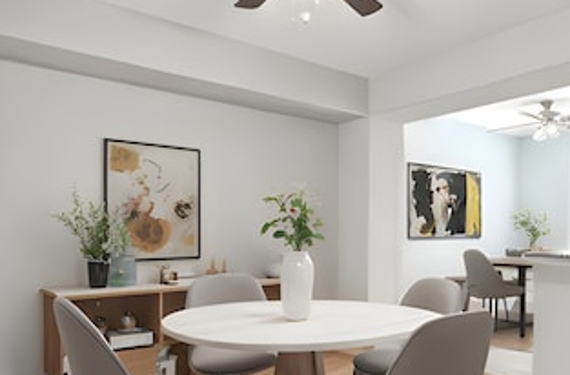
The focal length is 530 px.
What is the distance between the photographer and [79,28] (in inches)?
141

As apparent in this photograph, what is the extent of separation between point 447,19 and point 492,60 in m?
0.48

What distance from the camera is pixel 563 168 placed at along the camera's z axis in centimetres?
701

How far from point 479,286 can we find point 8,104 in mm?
4242

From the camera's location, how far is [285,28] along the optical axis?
12.6ft

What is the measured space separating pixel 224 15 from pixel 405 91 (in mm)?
1608

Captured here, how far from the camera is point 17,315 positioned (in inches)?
146

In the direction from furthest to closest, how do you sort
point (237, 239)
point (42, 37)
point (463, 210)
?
1. point (463, 210)
2. point (237, 239)
3. point (42, 37)

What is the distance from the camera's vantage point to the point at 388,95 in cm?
464

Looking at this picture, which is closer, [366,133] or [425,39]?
[425,39]

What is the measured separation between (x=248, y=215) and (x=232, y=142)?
0.62 meters

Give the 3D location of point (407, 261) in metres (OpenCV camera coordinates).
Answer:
(1.47, 0.88, 6.10)

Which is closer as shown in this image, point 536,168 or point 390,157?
point 390,157

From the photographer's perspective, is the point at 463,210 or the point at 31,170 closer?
the point at 31,170

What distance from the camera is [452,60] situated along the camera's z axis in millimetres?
3980

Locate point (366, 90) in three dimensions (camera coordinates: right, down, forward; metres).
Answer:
(0.78, -0.88, 4.89)

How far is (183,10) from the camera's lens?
3.64 meters

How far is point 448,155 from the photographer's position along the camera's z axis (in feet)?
21.7

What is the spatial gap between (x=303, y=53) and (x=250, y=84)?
1.62 ft

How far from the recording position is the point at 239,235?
4585 millimetres

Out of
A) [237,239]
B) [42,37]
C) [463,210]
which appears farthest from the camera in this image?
[463,210]

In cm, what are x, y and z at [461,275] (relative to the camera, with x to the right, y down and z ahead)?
(235, 117, 662)

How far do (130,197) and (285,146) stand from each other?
4.71ft
